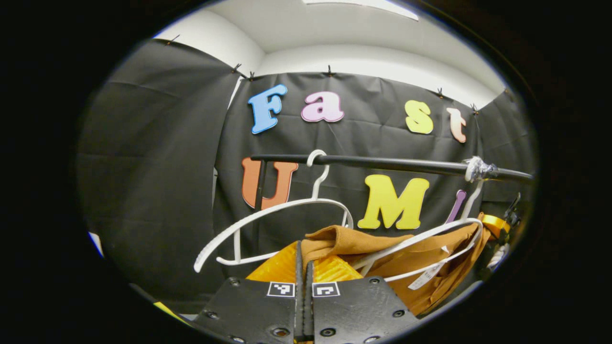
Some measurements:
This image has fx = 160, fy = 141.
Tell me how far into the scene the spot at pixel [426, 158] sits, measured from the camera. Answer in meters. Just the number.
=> 0.584
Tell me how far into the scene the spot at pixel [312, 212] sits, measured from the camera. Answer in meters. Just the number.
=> 0.655
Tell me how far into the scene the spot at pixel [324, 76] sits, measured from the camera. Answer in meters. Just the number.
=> 0.723
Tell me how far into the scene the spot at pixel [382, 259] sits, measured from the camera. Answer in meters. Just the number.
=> 0.132
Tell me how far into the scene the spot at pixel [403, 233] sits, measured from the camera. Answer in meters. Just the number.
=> 0.584
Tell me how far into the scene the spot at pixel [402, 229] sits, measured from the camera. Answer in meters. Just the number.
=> 0.586
